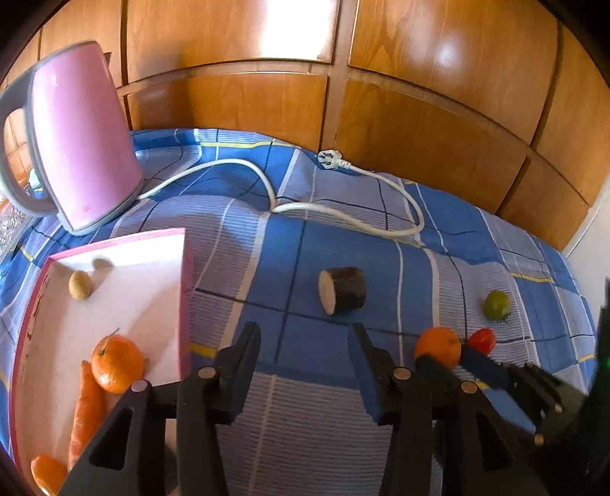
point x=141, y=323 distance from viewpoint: 143 mm.
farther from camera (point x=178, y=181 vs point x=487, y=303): Point x=178, y=181.
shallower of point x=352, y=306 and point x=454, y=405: Point x=454, y=405.
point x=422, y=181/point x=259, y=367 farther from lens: Point x=422, y=181.
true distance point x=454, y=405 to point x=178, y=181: 339 mm.
